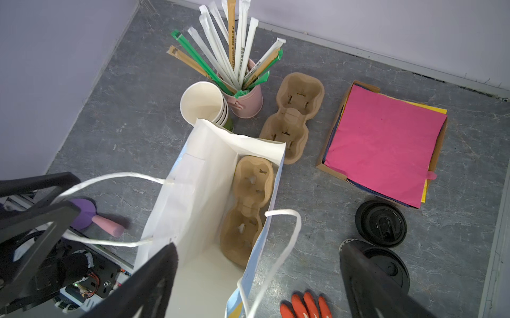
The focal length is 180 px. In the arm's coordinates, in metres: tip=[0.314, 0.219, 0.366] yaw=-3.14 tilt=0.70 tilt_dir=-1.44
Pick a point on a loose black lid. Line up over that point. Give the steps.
Loose black lid: pixel (380, 223)
Spot straight below the gripper: (271, 208)
Gap right in the image ≈ 0.226 m
Gap up in the image ≈ -0.025 m
Image right, in the arm's axes = (cos(yaw), sin(yaw)) = (cos(-3.14), sin(-3.14)) = (-1.000, -0.002)
Image up, in the arm's axes = (-sin(yaw), cos(yaw)) = (0.002, -1.000)
Move = gap right * image right + gap up * image up = 0.226 * (-1.000, -0.002) + (-0.025) * (0.002, -1.000) = (-0.226, 0.025) m
New position = tip + move = (0.314, 0.219) + (-0.226, 0.025) = (0.088, 0.244) m
Distance to move = sqrt((-0.226)^2 + 0.025^2) = 0.227 m
Already lined up (within 0.02 m)? 0.227 >= 0.02, so no
